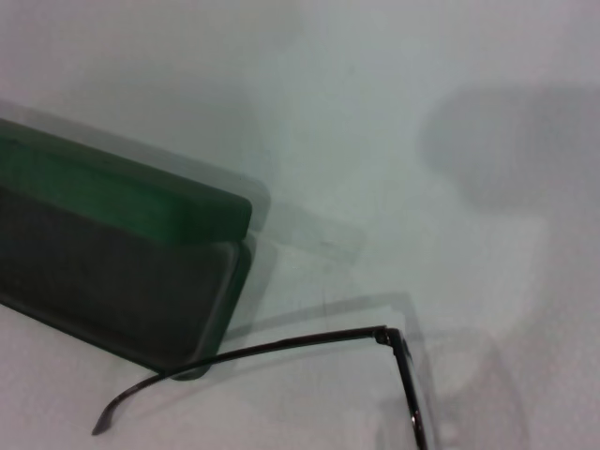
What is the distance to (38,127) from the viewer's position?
1.013 ft

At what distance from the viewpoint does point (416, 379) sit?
24.4 cm

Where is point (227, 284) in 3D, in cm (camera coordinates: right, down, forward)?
(-3.6, 2.7, 26.1)

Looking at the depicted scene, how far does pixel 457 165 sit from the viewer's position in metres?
0.261

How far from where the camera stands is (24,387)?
0.281m

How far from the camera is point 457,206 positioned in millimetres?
257

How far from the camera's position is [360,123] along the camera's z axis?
0.275 metres

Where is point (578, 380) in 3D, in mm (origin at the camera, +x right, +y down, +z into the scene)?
(110, 62, 232)

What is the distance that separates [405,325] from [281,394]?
0.063m

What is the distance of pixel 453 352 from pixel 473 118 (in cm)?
10.6

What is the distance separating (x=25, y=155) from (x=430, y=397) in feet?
0.604

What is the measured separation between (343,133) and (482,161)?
0.066m

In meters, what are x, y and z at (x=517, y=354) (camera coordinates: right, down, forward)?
(0.088, 0.053, 0.238)

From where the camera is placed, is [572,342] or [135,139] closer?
[572,342]

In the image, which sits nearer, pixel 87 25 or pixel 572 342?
pixel 572 342

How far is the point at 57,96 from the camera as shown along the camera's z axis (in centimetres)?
31.3

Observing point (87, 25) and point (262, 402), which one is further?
point (87, 25)

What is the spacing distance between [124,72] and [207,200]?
0.443 ft

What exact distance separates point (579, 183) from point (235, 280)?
15.7cm

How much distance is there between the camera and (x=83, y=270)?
278 mm

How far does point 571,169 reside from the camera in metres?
0.249
